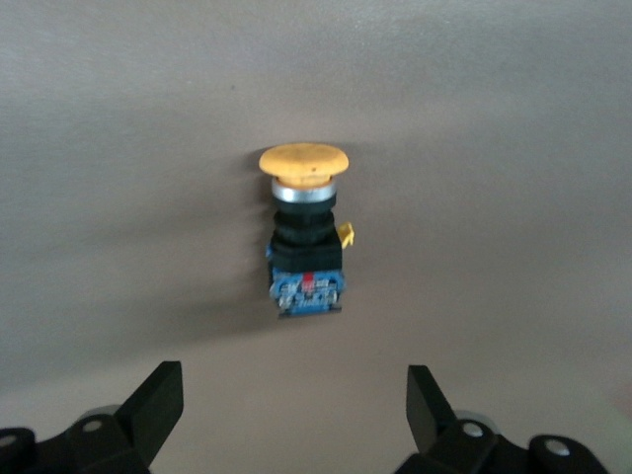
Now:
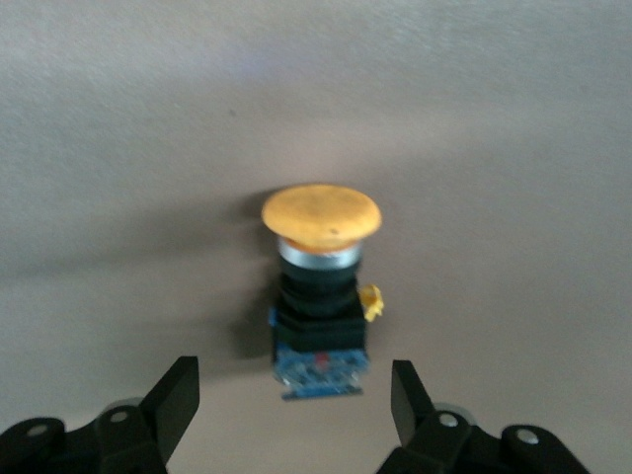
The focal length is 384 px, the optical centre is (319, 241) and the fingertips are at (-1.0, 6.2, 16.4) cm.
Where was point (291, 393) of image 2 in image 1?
[285, 311]
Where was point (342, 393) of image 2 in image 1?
[325, 310]
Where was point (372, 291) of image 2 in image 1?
[347, 226]
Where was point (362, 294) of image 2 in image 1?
[340, 231]
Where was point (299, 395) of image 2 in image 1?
[291, 313]
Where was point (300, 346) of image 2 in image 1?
[291, 268]
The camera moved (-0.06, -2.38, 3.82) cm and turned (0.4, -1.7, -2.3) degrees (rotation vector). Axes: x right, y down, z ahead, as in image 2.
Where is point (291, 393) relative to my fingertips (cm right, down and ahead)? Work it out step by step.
Match in image 1: (285, 311)
Lens distortion: small
Corrected for the turn = (285, 311) rotated by (-0.4, 1.7, 2.3) degrees = (294, 312)
Disparity in y = 312 - 393 = -81 px
Pixels from centre = 312 - 241 = 71 px
Depth = (focal length * move down - pixels from centre * move ahead) / disparity = (384 * (-2.38) - 71 * 3.82) / (-81) = (-913.92 - 271.22) / (-81) = -1185.14 / (-81) = 14.6 cm
Right of the camera = (x - centre x) * depth / focal length = (291 - 319) * 14.6 / 384 = -1.1 cm
Down from the camera = (y - centre y) * depth / focal length = (393 - 241) * 14.6 / 384 = 5.8 cm
Offset = (right, down, depth) - fingertips = (-1.1, 5.8, 14.6) - (-1.0, 6.2, 16.4) = (-0.1, -0.4, -1.8) cm
Would the fingertips close on that exact spot? yes
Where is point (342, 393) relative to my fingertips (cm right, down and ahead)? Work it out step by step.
Match in image 1: (325, 310)
Lens distortion: small
Corrected for the turn = (325, 310) rotated by (-0.4, 1.7, 2.3) degrees = (334, 313)
Disparity in y = 313 - 393 = -80 px
Pixels from centre = 313 - 241 = 72 px
Depth = (focal length * move down - pixels from centre * move ahead) / disparity = (384 * (-2.38) - 72 * 3.82) / (-80) = (-913.92 - 275.04) / (-80) = -1188.96 / (-80) = 14.9 cm
Right of the camera = (x - centre x) * depth / focal length = (342 - 319) * 14.9 / 384 = 0.9 cm
Down from the camera = (y - centre y) * depth / focal length = (393 - 241) * 14.9 / 384 = 5.9 cm
Offset = (right, down, depth) - fingertips = (0.9, 5.9, 14.9) - (-1.0, 6.2, 16.4) = (1.9, -0.3, -1.5) cm
Would the fingertips close on that exact spot? yes
